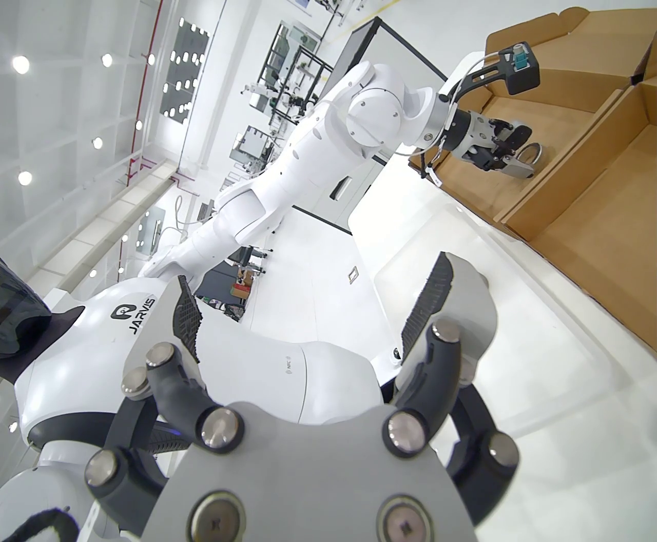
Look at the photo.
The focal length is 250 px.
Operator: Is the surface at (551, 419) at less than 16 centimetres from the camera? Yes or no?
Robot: no
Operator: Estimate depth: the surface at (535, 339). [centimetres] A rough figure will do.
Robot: The camera is 30 centimetres from the surface at (535, 339).
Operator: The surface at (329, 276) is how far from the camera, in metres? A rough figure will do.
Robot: Estimated at 2.84 metres.
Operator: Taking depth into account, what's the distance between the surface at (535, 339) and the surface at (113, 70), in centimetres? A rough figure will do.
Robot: Looks like 657 centimetres.
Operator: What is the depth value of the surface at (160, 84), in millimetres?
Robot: Looks like 5117 millimetres.
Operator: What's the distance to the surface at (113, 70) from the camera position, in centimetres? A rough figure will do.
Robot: 419 centimetres or so.
